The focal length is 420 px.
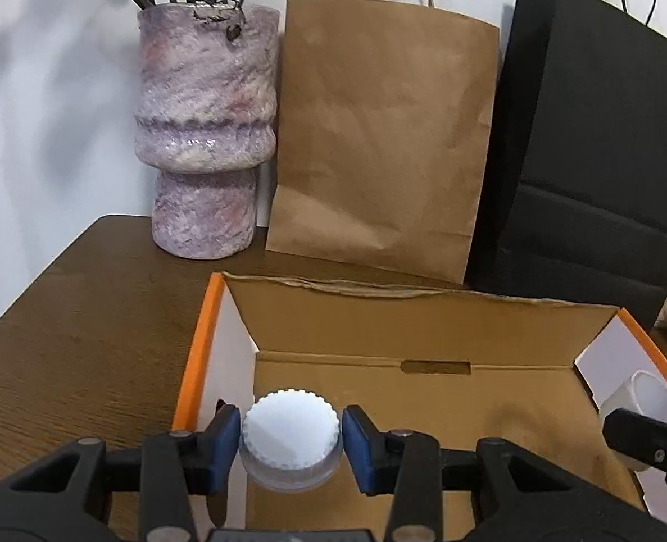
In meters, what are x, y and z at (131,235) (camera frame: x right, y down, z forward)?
(-0.219, -0.043, 0.422)

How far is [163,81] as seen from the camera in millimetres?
297

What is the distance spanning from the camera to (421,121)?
0.37 meters

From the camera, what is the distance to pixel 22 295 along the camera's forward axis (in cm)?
30.7

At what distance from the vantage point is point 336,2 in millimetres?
334

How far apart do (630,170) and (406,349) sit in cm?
28.9

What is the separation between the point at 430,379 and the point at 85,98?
1.596 ft

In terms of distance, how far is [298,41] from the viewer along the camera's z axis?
35.6 cm

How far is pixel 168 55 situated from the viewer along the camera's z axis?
28.4 centimetres

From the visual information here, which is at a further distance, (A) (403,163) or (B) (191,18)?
(A) (403,163)

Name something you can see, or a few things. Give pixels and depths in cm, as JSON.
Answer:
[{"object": "wooden table", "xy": [59, 342], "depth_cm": 27.1}, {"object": "black paper bag", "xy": [599, 173], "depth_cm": 33.4}, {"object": "white ridged-lid jar", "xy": [291, 435], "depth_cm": 13.8}, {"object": "open cardboard box", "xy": [436, 331], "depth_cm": 29.3}, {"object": "brown paper bag", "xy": [380, 145], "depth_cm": 38.0}, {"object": "mottled purple vase", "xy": [205, 128], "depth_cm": 32.1}]

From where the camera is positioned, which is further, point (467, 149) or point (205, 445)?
point (467, 149)

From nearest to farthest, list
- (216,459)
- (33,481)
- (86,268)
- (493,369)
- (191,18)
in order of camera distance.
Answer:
1. (33,481)
2. (216,459)
3. (191,18)
4. (493,369)
5. (86,268)

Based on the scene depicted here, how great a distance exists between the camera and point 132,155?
454 mm

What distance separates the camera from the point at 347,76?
1.185 ft

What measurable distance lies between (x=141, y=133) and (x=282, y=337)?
0.723 feet

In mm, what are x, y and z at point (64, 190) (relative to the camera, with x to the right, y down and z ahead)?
(-357, -118, 475)

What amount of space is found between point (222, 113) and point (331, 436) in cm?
27.2
